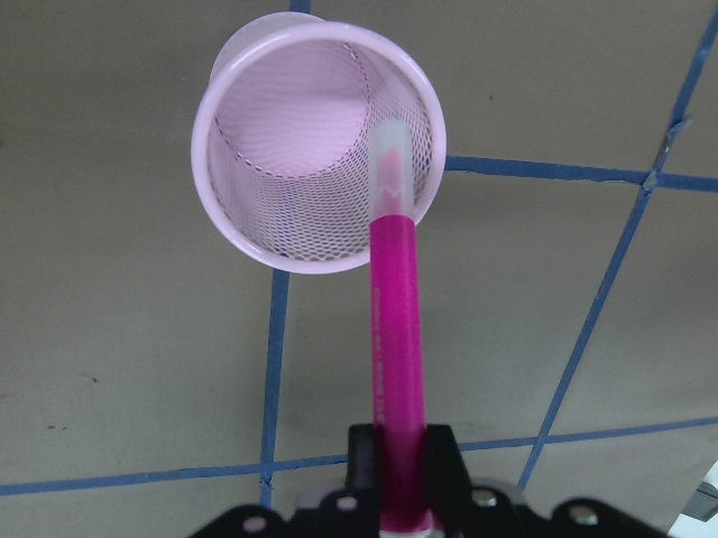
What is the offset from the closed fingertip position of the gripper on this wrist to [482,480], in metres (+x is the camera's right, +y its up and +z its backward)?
(0.097, -0.132, -0.308)

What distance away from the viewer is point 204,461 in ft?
1.24

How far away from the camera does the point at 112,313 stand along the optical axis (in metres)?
0.30

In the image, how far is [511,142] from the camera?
1.006 feet

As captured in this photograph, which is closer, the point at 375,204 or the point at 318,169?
the point at 375,204

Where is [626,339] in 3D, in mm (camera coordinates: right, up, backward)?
(214, -56, -420)

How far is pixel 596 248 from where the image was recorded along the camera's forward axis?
1.193ft

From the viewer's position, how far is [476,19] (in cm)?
26.6

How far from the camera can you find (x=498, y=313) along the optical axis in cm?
37.3

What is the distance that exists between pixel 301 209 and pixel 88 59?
11.6 cm

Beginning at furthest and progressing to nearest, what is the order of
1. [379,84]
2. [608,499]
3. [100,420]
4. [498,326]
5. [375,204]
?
[608,499] → [498,326] → [100,420] → [379,84] → [375,204]

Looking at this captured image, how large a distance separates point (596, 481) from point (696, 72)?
0.39 meters

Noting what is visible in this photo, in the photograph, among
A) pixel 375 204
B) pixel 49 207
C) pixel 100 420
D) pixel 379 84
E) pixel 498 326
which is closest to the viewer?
pixel 375 204

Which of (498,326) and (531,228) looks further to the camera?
(498,326)

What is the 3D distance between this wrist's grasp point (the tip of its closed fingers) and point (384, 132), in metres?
0.11

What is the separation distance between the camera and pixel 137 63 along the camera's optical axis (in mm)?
240

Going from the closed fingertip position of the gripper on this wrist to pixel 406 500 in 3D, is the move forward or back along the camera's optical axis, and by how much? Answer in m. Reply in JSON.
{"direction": "back", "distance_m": 0.022}

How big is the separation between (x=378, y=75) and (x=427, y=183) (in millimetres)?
66

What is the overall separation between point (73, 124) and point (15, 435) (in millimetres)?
209

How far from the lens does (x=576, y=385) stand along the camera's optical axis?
434 millimetres

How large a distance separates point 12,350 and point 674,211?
1.421 feet

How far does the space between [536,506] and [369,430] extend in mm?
445

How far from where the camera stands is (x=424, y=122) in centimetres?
19.3

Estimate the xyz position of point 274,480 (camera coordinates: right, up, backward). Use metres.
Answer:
(-0.068, -0.165, -0.407)

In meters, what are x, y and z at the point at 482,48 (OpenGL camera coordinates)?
(0.064, 0.116, -0.275)

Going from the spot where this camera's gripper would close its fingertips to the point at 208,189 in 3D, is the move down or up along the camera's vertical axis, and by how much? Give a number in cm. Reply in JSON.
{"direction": "up", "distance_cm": 8.5}

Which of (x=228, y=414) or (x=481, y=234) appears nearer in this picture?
(x=481, y=234)
